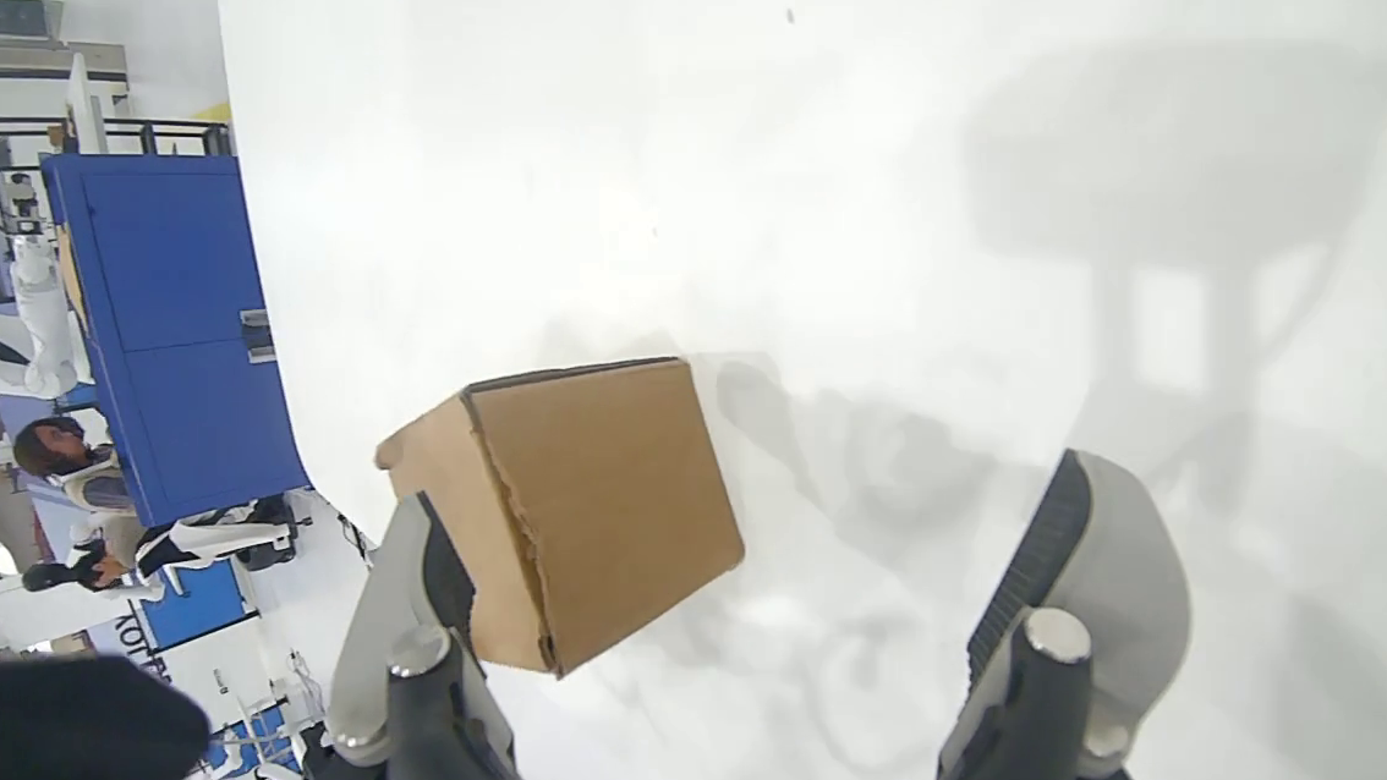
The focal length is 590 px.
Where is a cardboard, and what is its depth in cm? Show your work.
Pixel: (580, 500)
Edges: (513, 377), (643, 625)
Span in pixels = √((643 - 513)² + (625 - 377)²) = 280 px
Real span ≈ 8.4 cm
Distance from the camera = focal length · real span / span in pixels = 590 · 8.4 / 280 = 17.7 cm
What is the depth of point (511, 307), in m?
0.272
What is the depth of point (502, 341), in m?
0.284
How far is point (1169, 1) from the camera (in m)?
0.105
